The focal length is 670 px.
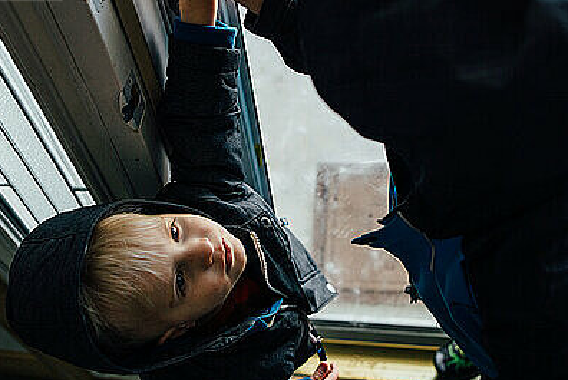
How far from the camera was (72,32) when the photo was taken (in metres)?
0.58

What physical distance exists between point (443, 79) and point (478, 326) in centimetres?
37

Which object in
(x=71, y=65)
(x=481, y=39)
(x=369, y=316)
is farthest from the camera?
(x=369, y=316)

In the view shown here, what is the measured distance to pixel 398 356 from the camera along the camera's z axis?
1.43 metres

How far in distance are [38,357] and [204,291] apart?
2.25 ft

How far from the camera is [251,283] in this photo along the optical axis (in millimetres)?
915

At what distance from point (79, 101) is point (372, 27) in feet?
1.10

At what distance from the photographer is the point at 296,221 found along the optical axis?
4.23 ft

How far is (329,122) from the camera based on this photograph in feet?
3.62

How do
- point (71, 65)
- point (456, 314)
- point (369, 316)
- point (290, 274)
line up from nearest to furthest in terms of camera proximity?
point (71, 65)
point (456, 314)
point (290, 274)
point (369, 316)

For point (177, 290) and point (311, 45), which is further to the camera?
point (177, 290)

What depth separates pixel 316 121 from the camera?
111cm

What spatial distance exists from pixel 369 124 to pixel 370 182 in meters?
0.71

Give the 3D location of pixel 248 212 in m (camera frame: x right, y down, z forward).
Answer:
(-0.05, 0.03, 0.87)

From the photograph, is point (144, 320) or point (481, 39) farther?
point (144, 320)

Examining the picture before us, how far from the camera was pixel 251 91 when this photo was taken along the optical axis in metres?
0.98

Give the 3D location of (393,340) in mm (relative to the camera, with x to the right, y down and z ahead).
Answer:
(231, 317, 1425)

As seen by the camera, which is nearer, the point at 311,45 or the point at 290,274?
the point at 311,45

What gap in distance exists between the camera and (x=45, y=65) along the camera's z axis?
614 mm

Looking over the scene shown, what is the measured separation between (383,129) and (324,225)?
31.8 inches

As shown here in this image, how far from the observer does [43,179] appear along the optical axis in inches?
33.2

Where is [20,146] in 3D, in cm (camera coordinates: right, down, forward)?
(-30, -5, 77)

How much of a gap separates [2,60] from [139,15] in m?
0.14
